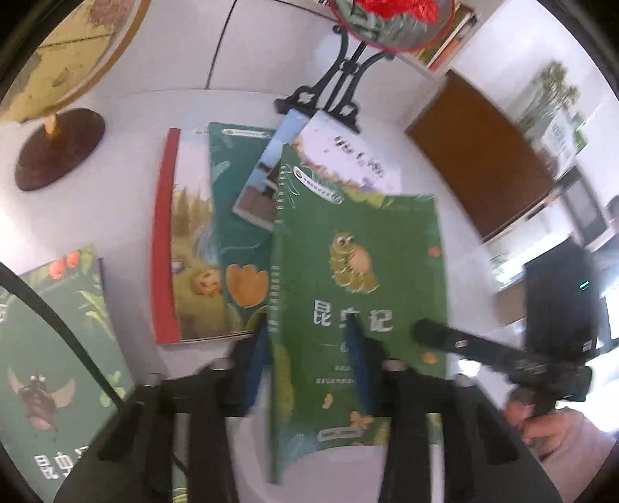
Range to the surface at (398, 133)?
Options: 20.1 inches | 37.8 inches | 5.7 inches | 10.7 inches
20.1 inches

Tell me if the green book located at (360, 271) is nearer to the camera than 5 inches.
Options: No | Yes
No

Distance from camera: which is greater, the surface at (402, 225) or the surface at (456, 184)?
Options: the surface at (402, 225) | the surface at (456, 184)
the surface at (456, 184)

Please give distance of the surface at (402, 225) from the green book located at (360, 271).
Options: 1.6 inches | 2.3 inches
2.3 inches

